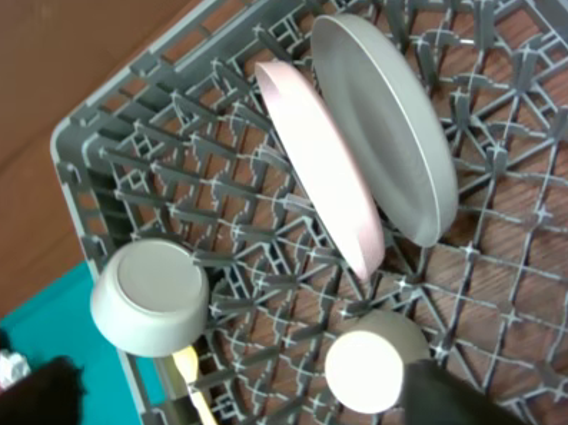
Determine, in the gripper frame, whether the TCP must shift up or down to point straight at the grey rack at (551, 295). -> Down.
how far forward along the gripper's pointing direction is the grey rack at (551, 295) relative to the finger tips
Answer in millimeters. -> 238 millimeters.
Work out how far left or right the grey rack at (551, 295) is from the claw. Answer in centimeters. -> Right: 24.8 centimeters.
